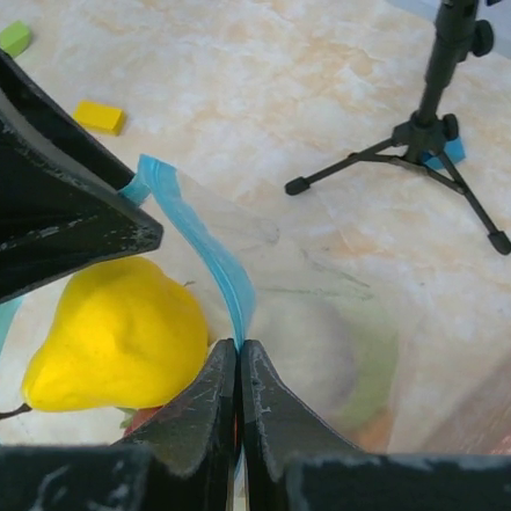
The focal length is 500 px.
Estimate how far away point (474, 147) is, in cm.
45.9
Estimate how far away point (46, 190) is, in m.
0.159
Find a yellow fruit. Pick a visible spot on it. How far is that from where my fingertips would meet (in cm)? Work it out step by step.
Where the fingertips would meet: at (240, 350), depth ≈ 14.9 cm
Yellow fruit: at (118, 358), depth ≈ 21.3 cm
Forward = object depth - fingertip depth = 21.3 - 14.9 = 6.4 cm
Right of the fingertips ≈ -5.4 cm
Down from the fingertips ≈ 1.2 cm
Total distance = √(forward² + right² + down²) = √(6.4² + (-5.4)² + 1.2²) = 8.5 cm
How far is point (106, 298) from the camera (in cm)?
21.5
